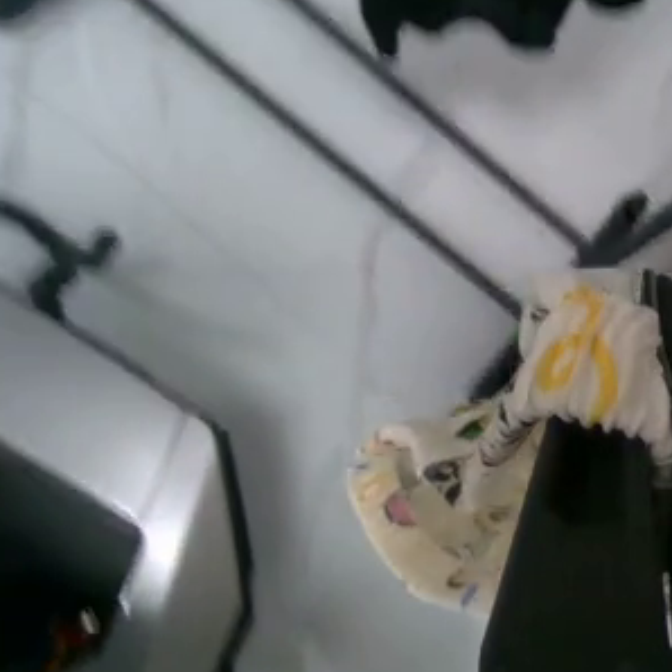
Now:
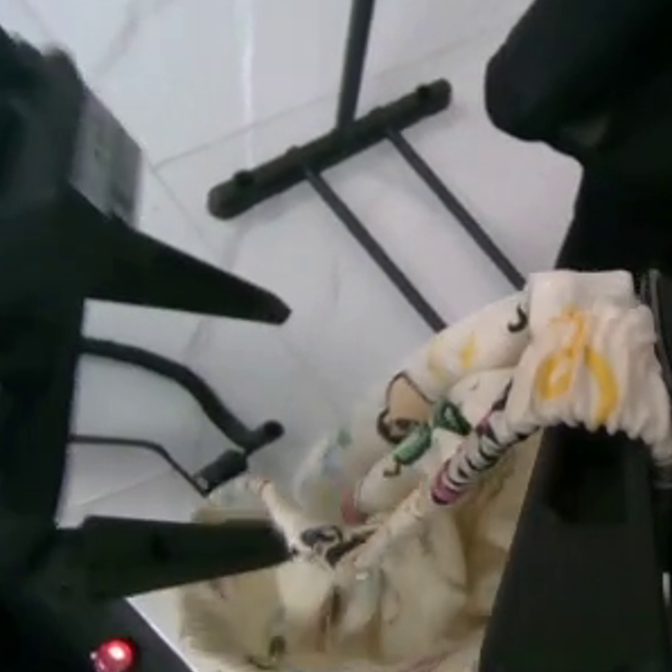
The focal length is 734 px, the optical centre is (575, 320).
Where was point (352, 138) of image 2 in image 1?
out of view
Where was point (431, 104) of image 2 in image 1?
out of view
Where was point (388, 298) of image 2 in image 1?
[227, 99]
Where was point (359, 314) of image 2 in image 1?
[196, 120]
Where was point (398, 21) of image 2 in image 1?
out of view
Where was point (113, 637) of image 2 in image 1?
out of view
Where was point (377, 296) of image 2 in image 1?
[213, 97]
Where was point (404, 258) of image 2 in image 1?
[236, 52]
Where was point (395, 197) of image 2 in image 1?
out of view
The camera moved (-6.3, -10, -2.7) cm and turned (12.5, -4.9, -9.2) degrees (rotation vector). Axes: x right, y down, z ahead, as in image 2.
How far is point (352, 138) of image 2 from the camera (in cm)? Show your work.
Match in image 1: out of view, so can't triangulate
Depth by eye ~ 104.4 cm
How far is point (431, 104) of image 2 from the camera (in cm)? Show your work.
Match in image 1: out of view, so can't triangulate
Depth by eye ~ 113.3 cm
